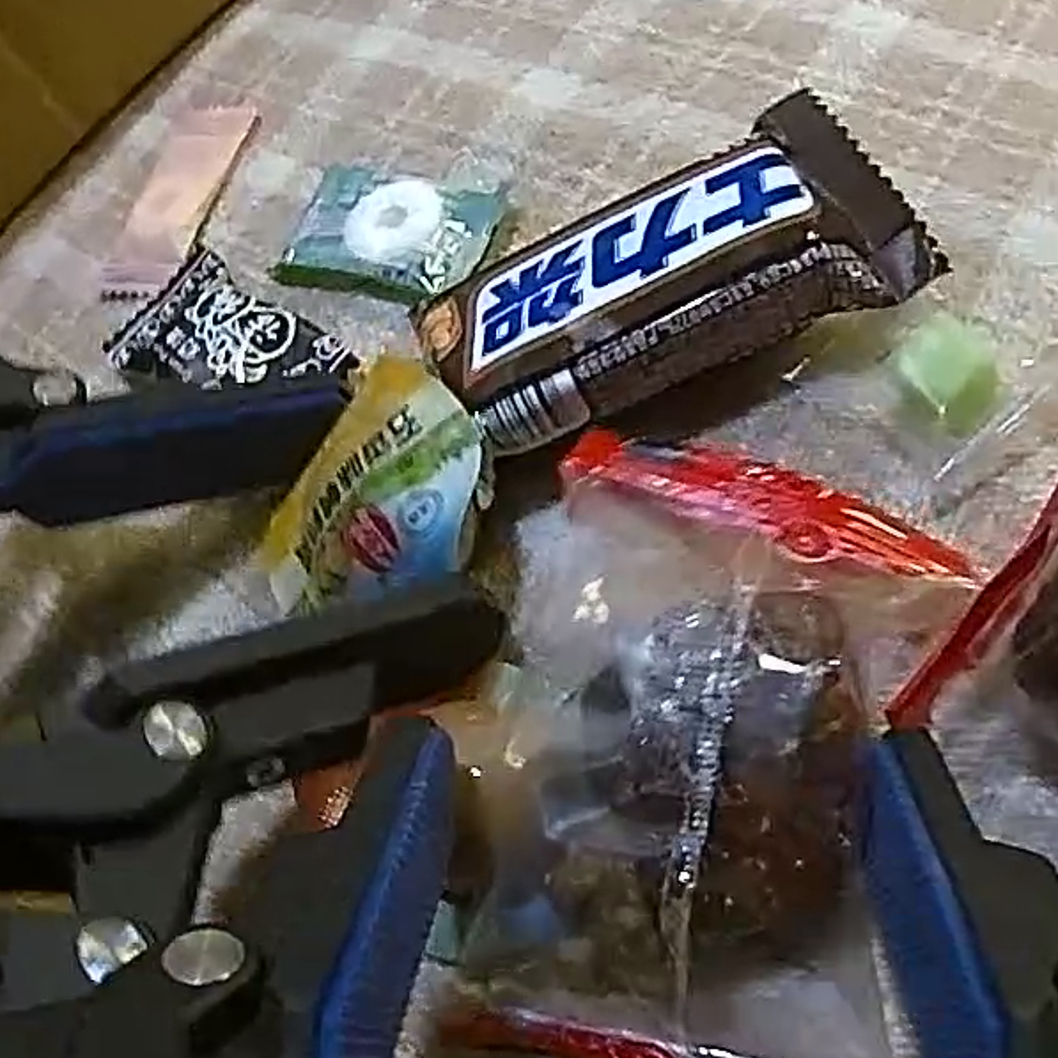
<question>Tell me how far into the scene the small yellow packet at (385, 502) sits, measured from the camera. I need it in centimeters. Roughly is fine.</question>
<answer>The small yellow packet at (385, 502) sits about 15 centimeters away.</answer>
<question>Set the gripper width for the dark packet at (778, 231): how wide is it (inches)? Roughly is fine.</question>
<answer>It's about 1 inch across.</answer>
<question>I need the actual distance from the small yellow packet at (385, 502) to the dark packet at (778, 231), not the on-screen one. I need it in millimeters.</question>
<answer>Estimated: 66 millimeters.</answer>
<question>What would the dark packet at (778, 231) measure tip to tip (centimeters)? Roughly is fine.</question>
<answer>It measures roughly 7 centimeters.</answer>
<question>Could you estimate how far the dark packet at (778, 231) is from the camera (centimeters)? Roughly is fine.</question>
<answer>Somewhere near 15 centimeters.</answer>
